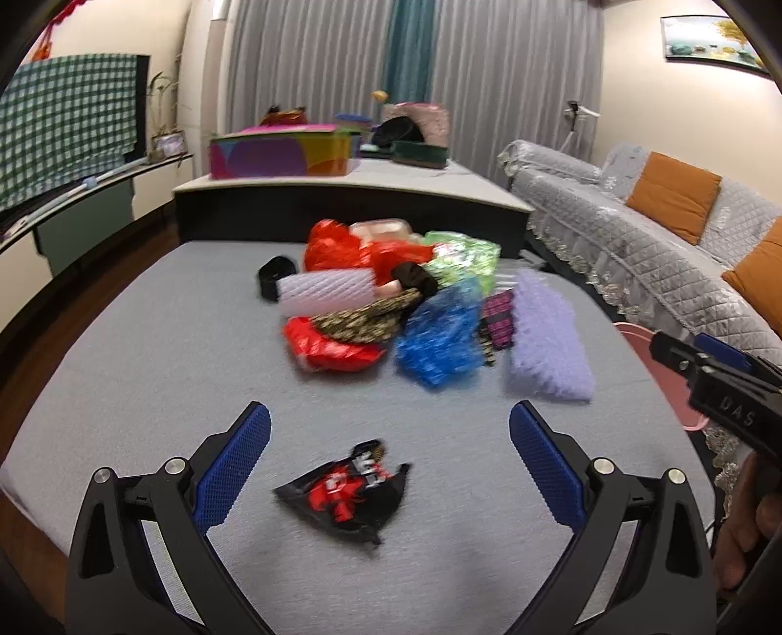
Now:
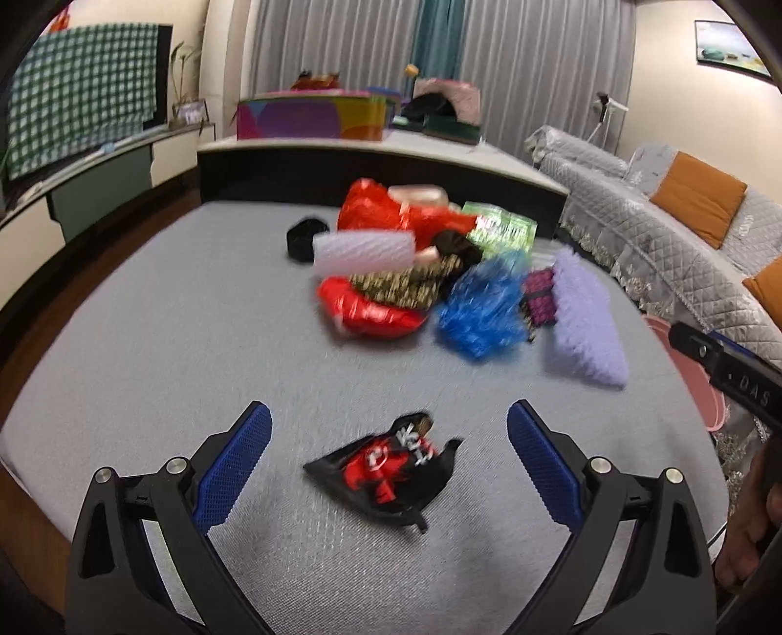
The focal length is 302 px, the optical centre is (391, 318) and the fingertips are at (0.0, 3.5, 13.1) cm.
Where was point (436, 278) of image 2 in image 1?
[393, 312]
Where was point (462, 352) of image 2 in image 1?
[420, 381]
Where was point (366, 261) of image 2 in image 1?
[327, 299]
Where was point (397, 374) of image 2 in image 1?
[358, 405]
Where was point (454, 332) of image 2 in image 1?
[412, 362]
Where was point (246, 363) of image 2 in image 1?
[220, 398]
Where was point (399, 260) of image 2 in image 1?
[357, 297]
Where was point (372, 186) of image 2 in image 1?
[333, 225]
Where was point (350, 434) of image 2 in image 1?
[315, 461]
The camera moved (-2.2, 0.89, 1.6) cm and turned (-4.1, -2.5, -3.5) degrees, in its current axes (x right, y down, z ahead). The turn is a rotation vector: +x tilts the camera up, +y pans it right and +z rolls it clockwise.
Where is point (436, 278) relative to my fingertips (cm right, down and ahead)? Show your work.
Match in image 1: (393, 312)
Lens distortion: small
Corrected for the turn = (393, 312) rotated by (4.1, 2.5, 3.5) degrees = (407, 291)
Shift in x = 407 - 436 = -29 px
Pixels from centre = 407 - 391 = 16 px
Depth = (focal length · move right - pixels from centre · move ahead) / shift = (302 · (-2.2) - 16 · 1.6) / (-29) = (-664.4 - 25.6) / (-29) = -690 / (-29) = 23.8 cm
Right of the camera = (x - centre x) · depth / focal length = (436 - 391) · 23.8 / 302 = 3.5 cm
Down from the camera = (y - centre y) · depth / focal length = (278 - 318) · 23.8 / 302 = -3.2 cm
Offset = (right, down, depth) - fingertips = (3.5, -3.2, 23.8) - (0.0, 3.5, 13.1) = (3.5, -6.7, 10.7) cm
Between the fingers? no
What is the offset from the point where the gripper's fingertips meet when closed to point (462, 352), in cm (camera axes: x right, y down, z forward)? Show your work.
Match in image 1: (420, 381)
Lens distortion: small
Corrected for the turn = (420, 381) rotated by (4.1, 2.5, 3.5) degrees = (430, 361)
Shift in x = 430 - 462 = -32 px
Pixels from centre = 430 - 391 = 39 px
Depth = (focal length · move right - pixels from centre · move ahead) / shift = (302 · (-2.2) - 39 · 1.6) / (-32) = (-664.4 - 62.4) / (-32) = -726.8 / (-32) = 22.7 cm
Right of the camera ≈ 5.5 cm
Down from the camera ≈ 2.6 cm
Offset = (right, down, depth) - fingertips = (5.5, 2.6, 22.7) - (0.0, 3.5, 13.1) = (5.5, -0.9, 9.6) cm
Between the fingers? no
